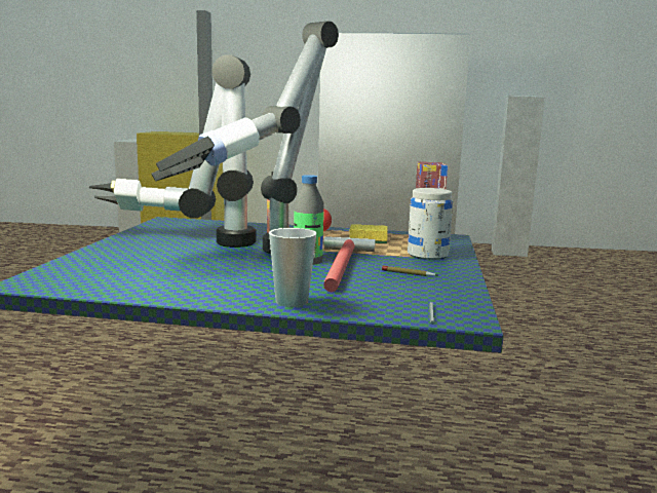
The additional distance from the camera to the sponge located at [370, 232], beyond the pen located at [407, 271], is 0.23 m.
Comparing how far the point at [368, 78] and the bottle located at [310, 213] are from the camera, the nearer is the bottle located at [310, 213].
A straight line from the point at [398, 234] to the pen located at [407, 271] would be 0.35 m long.
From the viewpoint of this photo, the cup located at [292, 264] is 0.90 m away.
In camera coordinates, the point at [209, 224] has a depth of 1.52 m.
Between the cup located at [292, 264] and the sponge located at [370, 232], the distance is 0.48 m.
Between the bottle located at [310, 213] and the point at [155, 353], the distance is 1.35 m.
